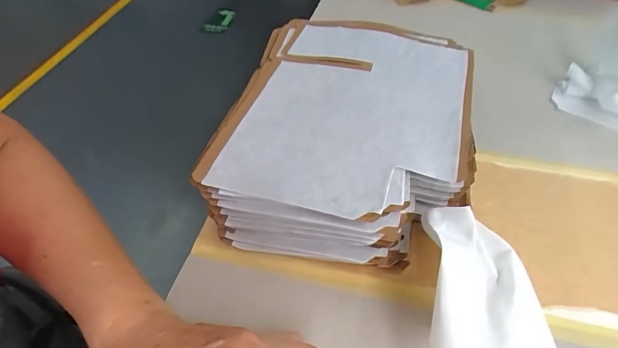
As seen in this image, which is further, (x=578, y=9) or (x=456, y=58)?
(x=578, y=9)

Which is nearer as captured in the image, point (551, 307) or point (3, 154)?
point (551, 307)

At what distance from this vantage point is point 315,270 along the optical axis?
294 mm

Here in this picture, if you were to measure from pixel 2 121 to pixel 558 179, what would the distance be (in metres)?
0.509

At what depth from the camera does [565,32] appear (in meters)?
0.571

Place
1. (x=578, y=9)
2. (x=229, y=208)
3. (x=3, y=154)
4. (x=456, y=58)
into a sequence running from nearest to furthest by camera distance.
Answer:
1. (x=229, y=208)
2. (x=3, y=154)
3. (x=456, y=58)
4. (x=578, y=9)

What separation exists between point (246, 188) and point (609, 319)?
0.297 meters

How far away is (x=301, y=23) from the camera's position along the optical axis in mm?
405

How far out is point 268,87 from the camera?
1.084ft

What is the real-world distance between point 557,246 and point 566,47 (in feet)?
1.482

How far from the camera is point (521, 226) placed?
0.317 meters

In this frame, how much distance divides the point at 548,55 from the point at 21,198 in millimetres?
741

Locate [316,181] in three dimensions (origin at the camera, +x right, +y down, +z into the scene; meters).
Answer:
(0.006, 0.006, 0.259)

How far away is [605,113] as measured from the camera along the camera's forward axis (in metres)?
0.389

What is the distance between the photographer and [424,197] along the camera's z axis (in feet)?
0.948

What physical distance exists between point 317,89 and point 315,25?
120 millimetres

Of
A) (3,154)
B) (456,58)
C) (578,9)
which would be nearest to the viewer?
(3,154)

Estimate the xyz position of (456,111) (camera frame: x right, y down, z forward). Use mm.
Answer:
(131, -54, 304)

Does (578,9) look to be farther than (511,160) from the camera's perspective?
Yes

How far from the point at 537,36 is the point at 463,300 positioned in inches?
22.07

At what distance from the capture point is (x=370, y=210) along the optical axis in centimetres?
23.5

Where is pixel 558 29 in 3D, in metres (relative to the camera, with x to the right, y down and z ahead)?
(0.419, -0.241, 0.570)

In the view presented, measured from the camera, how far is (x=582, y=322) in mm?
255
